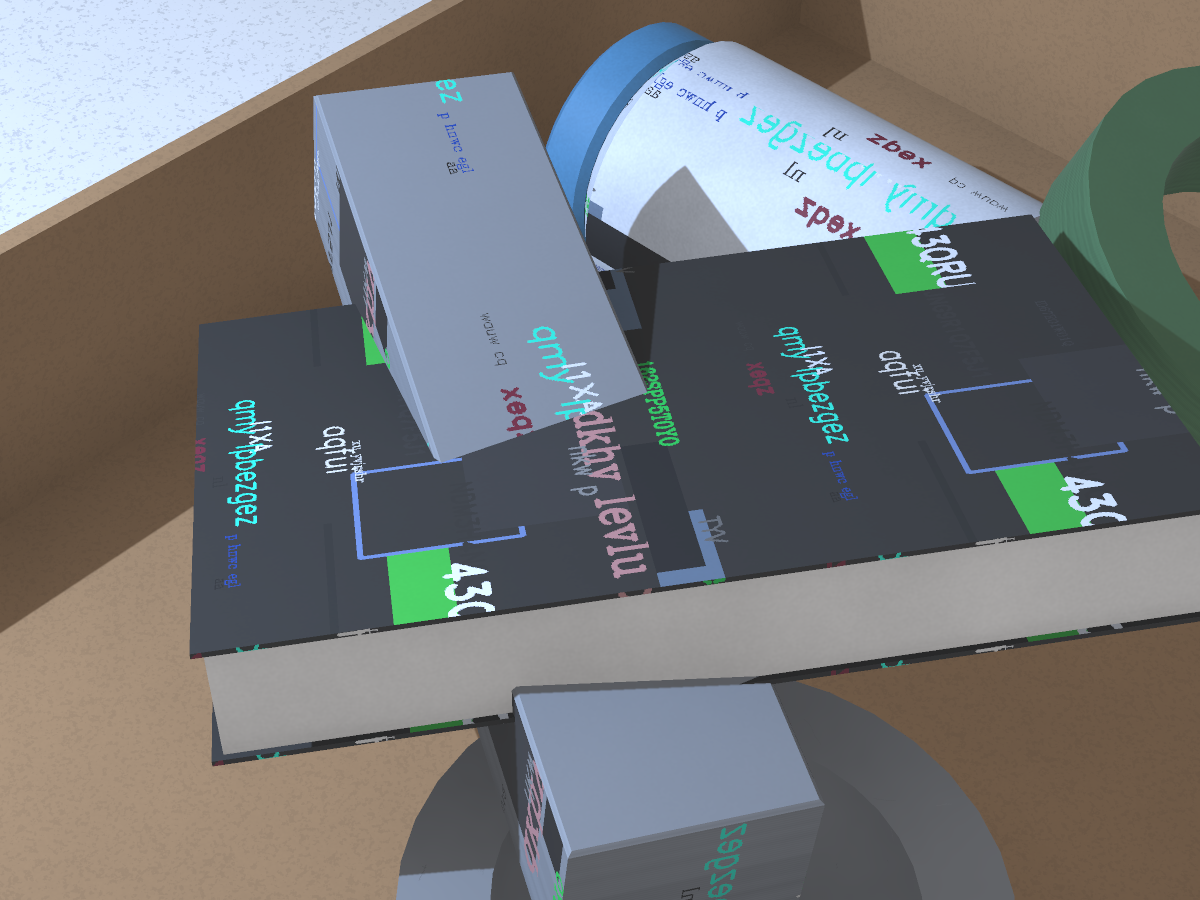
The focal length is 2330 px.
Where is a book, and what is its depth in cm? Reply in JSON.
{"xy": [693, 502], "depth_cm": 40.9}
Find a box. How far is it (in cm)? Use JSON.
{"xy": [506, 363], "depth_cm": 44.6}
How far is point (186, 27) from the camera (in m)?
0.686
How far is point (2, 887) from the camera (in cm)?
46.2
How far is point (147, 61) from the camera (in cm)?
67.3
